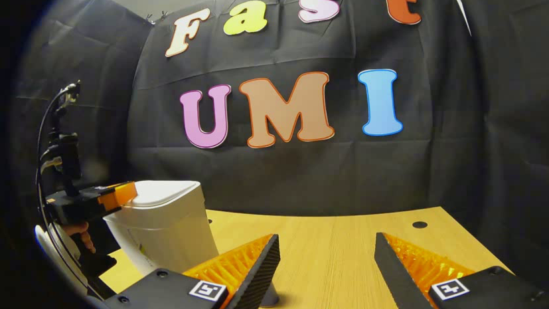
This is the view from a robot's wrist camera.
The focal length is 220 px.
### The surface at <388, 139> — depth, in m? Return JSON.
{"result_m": 0.74}

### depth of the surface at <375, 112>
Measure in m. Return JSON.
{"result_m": 0.74}

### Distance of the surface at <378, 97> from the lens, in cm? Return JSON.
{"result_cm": 73}

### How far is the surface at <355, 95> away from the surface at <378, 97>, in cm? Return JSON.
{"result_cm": 9}

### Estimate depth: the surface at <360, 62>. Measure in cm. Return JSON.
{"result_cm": 74}

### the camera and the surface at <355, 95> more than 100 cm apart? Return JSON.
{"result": false}

